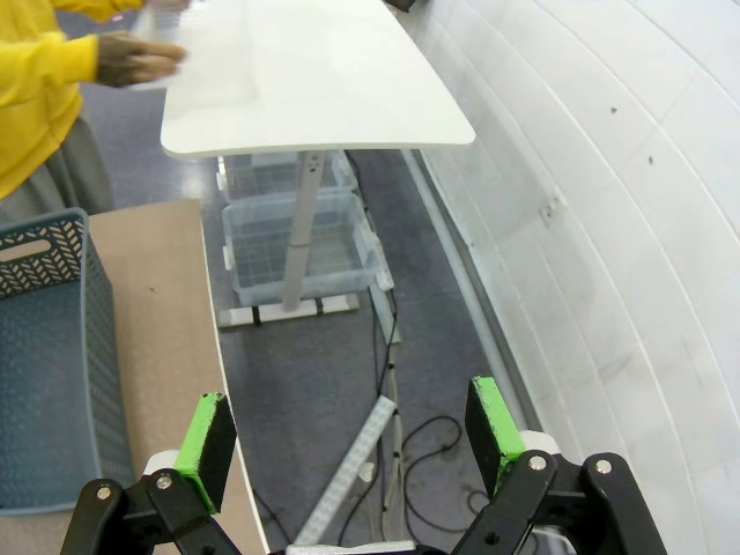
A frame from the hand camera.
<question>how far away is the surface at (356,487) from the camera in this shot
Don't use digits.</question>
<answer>one hundred twenty-one centimetres</answer>
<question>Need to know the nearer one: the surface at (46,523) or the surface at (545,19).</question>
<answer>the surface at (46,523)</answer>
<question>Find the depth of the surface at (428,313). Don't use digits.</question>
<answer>one hundred fifty-eight centimetres</answer>
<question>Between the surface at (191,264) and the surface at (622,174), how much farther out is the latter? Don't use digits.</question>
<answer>forty-three centimetres</answer>
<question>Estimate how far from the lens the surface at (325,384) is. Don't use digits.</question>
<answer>one hundred thirty-seven centimetres</answer>
